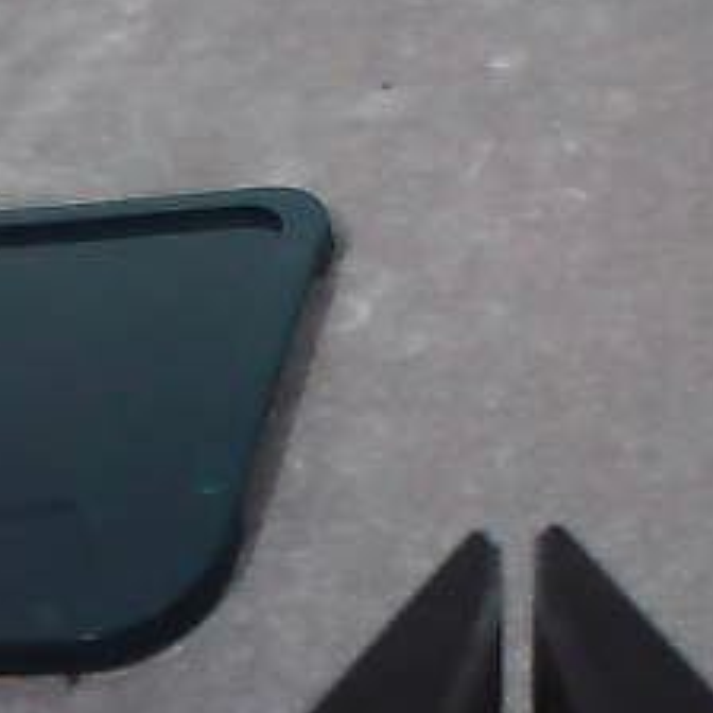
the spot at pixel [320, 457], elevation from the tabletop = 0.0 cm
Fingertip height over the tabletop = 11.7 cm
